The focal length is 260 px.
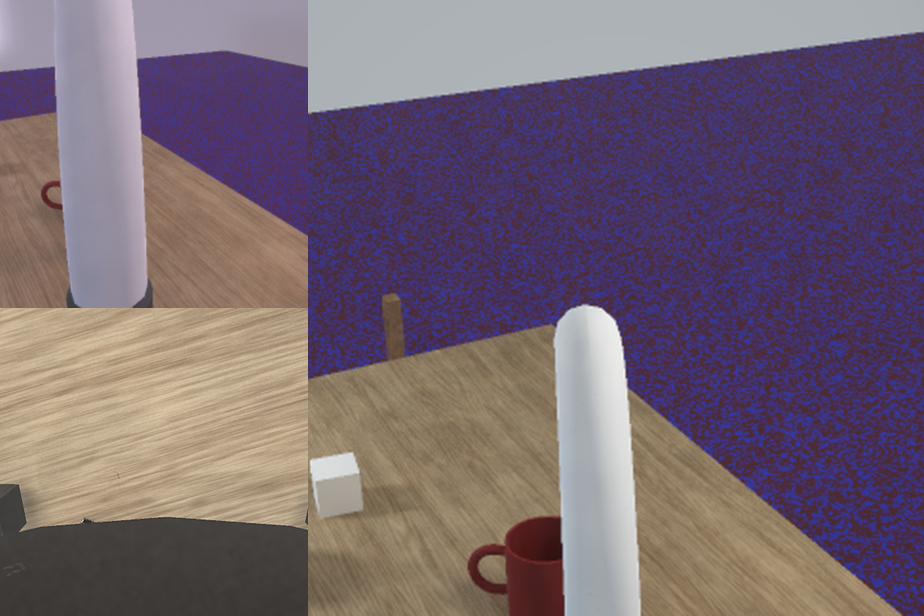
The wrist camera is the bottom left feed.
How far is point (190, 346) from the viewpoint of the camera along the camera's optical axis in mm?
89

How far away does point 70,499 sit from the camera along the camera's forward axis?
0.356 feet

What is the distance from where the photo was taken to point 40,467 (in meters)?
0.104

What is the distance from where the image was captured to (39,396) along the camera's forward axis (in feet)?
0.311

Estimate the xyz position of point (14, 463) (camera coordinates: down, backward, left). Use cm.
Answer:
(0.1, -10.3, 5.3)

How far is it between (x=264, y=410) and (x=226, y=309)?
3.8 centimetres

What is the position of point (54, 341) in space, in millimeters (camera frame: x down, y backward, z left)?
(-41, -89, 33)

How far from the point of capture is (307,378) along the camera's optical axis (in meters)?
0.093

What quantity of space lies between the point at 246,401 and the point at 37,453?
0.082 m

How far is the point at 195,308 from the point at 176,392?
0.028 m

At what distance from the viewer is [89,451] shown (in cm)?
10.2

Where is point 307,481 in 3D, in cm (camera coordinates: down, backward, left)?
(0.8, -10.7, -6.5)

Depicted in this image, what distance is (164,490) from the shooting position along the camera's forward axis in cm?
10.8

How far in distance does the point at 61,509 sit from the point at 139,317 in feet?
0.261

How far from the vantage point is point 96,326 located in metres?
0.087

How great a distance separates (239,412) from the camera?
0.318 feet
